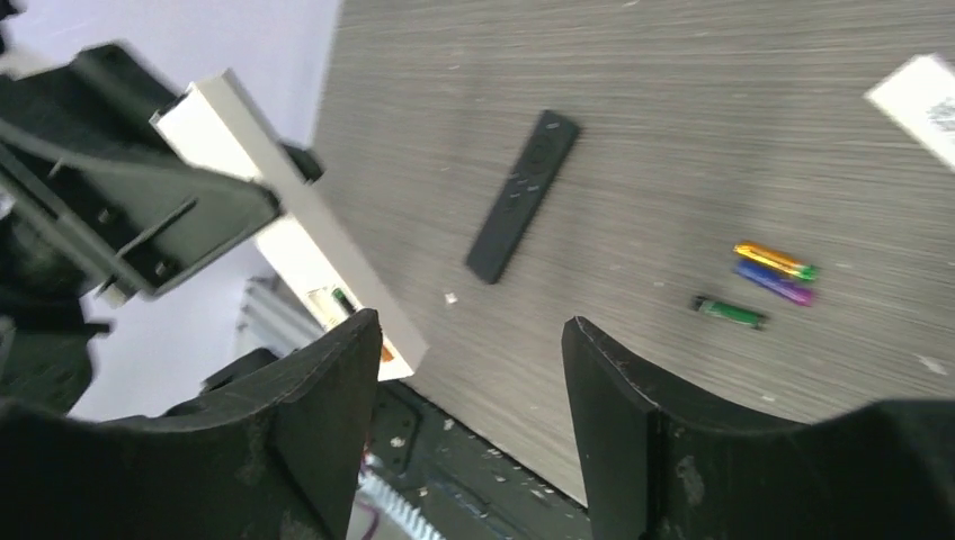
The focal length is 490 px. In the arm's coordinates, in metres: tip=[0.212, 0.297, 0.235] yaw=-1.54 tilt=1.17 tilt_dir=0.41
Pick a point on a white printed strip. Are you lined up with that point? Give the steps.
White printed strip: at (913, 95)
Spot straight below the gripper: (700, 335)
Offset right in the picture ≈ 0.116 m
Offset up in the picture ≈ 0.123 m
Picture right, in the arm's axes = (cos(yaw), sin(yaw)) = (cos(-1.54), sin(-1.54)) = (0.031, -1.000)
Picture up, in the arm's axes = (-sin(yaw), cos(yaw)) = (1.000, 0.031)
Move = offset right · picture right + offset up · picture up = 0.116 · (0.031, -1.000) + 0.123 · (1.000, 0.031) = (0.127, -0.112) m
New position = tip + move = (0.212, 0.297) + (0.127, -0.112) = (0.339, 0.185) m
Length of the move = √(0.127² + (-0.112)²) = 0.169 m
Lined up (within 0.02 m)? 0.169 ≥ 0.02, so no
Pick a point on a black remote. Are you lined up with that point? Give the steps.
Black remote: at (555, 134)
Spot straight below the gripper: (700, 335)
Offset right in the picture ≈ -0.094 m
Offset up in the picture ≈ 0.158 m
Picture right, in the arm's axes = (cos(yaw), sin(yaw)) = (cos(-1.54), sin(-1.54)) = (0.031, -1.000)
Picture up, in the arm's axes = (-sin(yaw), cos(yaw)) = (1.000, 0.031)
Move = offset right · picture right + offset up · picture up = -0.094 · (0.031, -1.000) + 0.158 · (1.000, 0.031) = (0.155, 0.099) m
New position = tip + move = (0.212, 0.297) + (0.155, 0.099) = (0.367, 0.396) m
Length of the move = √(0.155² + 0.099²) = 0.184 m
Lined up (within 0.02 m)? 0.184 ≥ 0.02, so no
